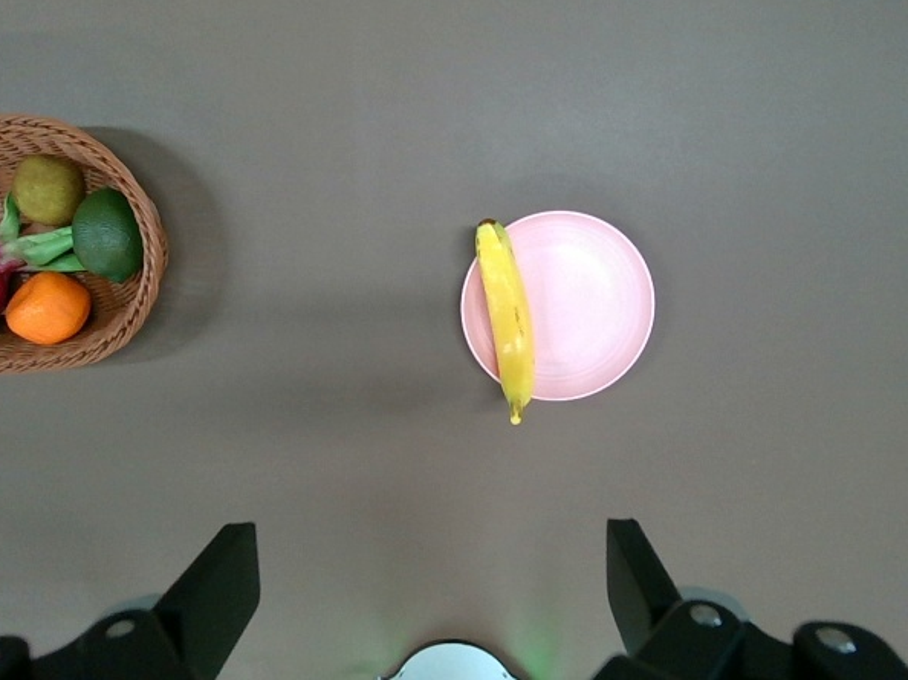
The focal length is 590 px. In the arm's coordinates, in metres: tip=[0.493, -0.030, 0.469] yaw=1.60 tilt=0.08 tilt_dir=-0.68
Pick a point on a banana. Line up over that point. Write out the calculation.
Banana: at (506, 298)
Spot straight below the gripper: (479, 296)
Gap right in the picture ≈ 0.027 m
Gap up in the picture ≈ 0.003 m
Picture right, in the arm's axes = (cos(yaw), sin(yaw)) = (cos(1.60), sin(1.60)) = (-0.029, 1.000)
Picture up, in the arm's axes = (-sin(yaw), cos(yaw)) = (-1.000, -0.029)
Move = gap right × picture right + gap up × picture up = 0.027 × (-0.029, 1.000) + 0.003 × (-1.000, -0.029) = (-0.004, 0.027) m
Target = tip + move = (0.493, -0.030) + (-0.004, 0.027) = (0.489, -0.003) m
Distance to move = √((-0.004)² + 0.027²) = 0.027 m
Lined up before moving (within 0.02 m)? 0.027 ≥ 0.02, so no
